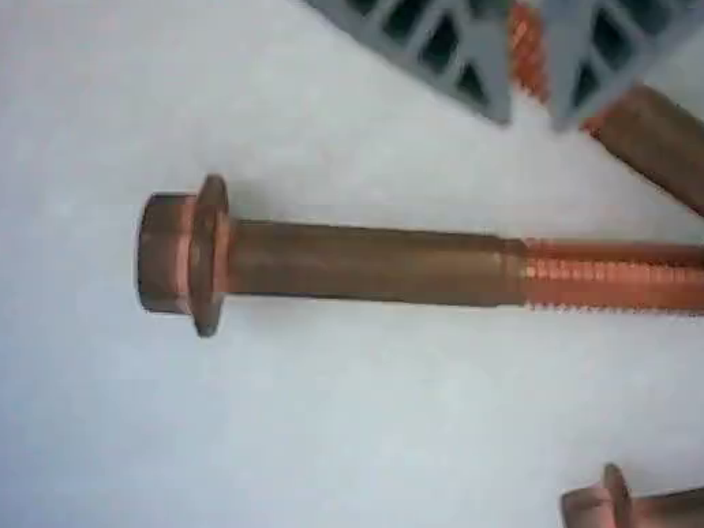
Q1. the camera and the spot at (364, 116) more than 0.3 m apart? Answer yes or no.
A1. No.

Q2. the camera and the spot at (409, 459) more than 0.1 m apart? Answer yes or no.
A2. Yes.

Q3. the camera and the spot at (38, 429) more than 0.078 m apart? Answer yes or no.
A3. Yes.

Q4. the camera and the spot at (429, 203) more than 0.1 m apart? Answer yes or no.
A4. Yes.

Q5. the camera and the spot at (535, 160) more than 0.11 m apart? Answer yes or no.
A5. Yes.

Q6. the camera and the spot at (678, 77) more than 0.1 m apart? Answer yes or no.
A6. Yes.

